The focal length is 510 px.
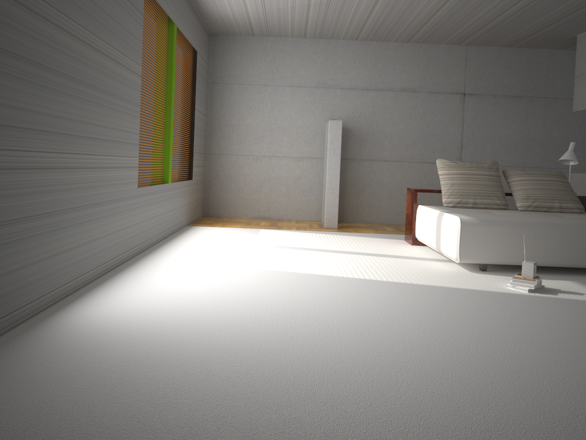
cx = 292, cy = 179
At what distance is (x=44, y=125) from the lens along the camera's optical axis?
2987mm

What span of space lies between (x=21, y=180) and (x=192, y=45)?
193 inches

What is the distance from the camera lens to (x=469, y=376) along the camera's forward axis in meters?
2.35

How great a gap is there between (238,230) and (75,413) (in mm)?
5259

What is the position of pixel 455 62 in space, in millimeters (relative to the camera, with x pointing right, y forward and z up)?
(2805, 8746, 2026)

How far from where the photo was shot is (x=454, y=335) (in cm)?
294

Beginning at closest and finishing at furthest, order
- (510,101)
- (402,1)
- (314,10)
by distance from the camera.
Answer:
(402,1) → (314,10) → (510,101)

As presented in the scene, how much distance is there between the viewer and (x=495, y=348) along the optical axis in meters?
2.76

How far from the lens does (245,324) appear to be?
2.98 m

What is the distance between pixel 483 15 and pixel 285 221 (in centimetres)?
435

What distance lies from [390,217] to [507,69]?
3264mm

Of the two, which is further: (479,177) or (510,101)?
(510,101)

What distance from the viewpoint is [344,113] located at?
28.7 feet

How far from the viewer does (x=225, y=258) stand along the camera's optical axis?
5.00m

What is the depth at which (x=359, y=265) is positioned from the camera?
493cm

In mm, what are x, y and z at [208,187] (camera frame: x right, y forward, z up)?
(-1473, 8767, -141)

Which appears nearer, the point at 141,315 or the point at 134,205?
the point at 141,315

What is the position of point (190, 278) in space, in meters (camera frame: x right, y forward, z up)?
(-0.83, 4.08, -0.80)

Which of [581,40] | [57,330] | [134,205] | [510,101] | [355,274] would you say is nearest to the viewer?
[57,330]

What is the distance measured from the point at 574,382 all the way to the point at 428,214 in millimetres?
3534

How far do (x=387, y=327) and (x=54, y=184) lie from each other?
2.22 meters

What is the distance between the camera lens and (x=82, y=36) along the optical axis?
346cm

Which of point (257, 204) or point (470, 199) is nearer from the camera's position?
point (470, 199)
